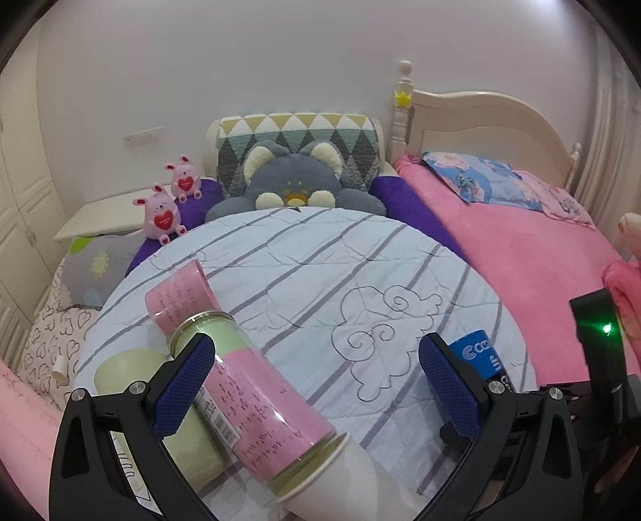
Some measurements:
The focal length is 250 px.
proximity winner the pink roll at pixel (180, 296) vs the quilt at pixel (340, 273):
the pink roll
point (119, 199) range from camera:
1.068 m
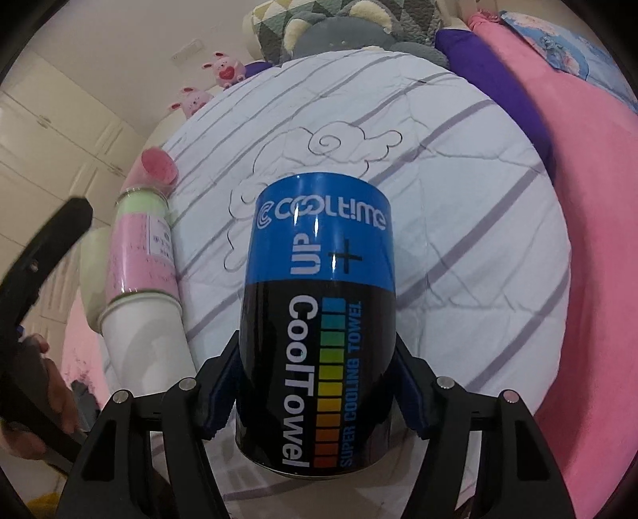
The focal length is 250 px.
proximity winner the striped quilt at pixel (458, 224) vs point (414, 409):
point (414, 409)
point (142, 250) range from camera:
0.157 m
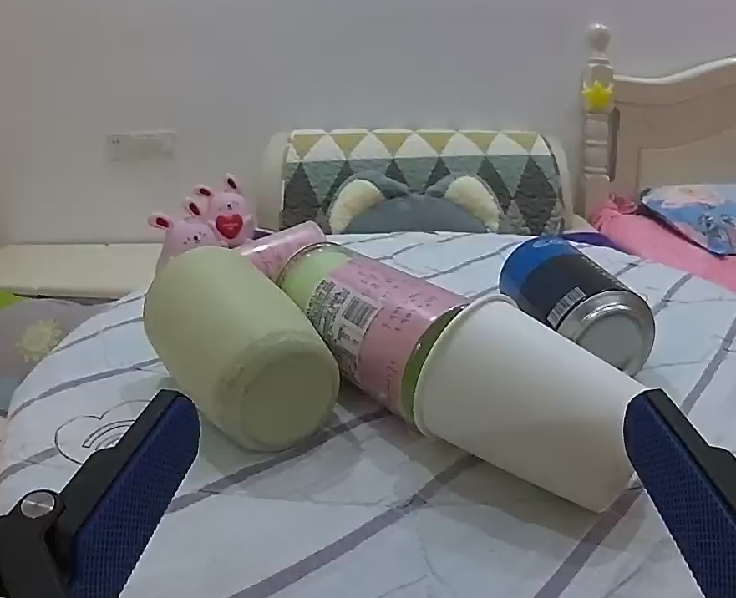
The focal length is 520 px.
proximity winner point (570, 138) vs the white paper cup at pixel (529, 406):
the white paper cup at pixel (529, 406)
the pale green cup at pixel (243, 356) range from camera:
0.209 m
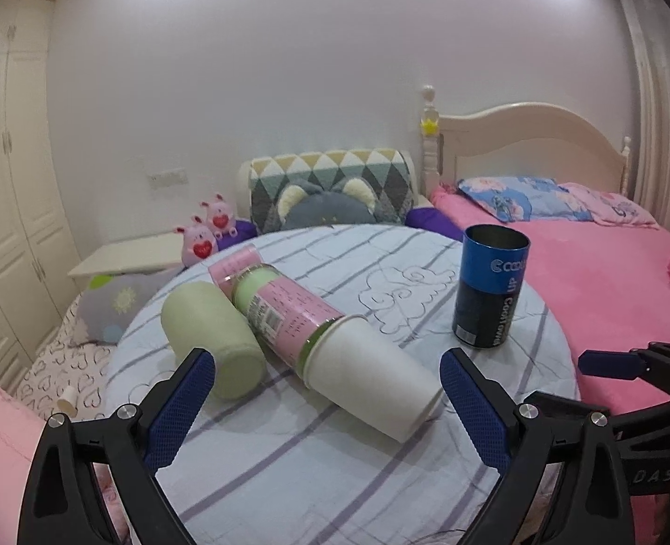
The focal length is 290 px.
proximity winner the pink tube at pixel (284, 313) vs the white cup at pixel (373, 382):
the white cup
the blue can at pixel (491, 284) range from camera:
0.222 m
